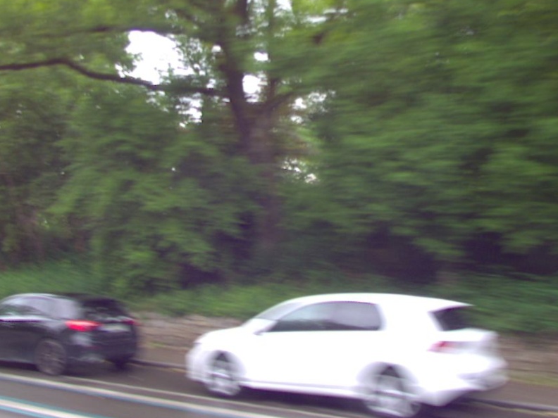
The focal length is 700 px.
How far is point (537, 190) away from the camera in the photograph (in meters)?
11.7

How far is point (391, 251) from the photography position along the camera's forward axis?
1501 cm

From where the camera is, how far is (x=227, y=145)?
17880 mm

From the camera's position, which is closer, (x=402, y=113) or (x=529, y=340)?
(x=529, y=340)

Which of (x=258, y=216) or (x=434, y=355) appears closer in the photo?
(x=434, y=355)

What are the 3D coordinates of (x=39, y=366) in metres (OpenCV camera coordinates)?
(-4.17, 2.67, 11.86)

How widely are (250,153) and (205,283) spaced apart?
358cm

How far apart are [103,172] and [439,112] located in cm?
919

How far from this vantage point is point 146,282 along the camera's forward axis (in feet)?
55.3

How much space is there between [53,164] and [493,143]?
16679 mm

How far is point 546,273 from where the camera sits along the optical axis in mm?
13998

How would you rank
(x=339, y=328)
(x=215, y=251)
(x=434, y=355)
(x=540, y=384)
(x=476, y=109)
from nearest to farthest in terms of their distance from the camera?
1. (x=434, y=355)
2. (x=339, y=328)
3. (x=540, y=384)
4. (x=476, y=109)
5. (x=215, y=251)

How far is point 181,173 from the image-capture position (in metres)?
18.9

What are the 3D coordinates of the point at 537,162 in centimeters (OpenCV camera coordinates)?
(419, -72, 1180)

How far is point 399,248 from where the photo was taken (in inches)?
561

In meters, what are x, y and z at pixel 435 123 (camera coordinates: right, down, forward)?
(2.52, -1.33, 11.70)

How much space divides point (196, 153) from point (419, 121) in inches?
265

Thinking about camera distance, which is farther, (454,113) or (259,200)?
(259,200)

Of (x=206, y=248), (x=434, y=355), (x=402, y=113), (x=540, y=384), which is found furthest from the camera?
(x=206, y=248)

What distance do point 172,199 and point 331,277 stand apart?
4.13 metres

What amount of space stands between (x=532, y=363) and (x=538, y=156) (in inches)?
124

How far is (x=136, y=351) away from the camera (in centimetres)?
1256

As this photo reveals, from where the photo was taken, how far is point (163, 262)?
56.1 feet
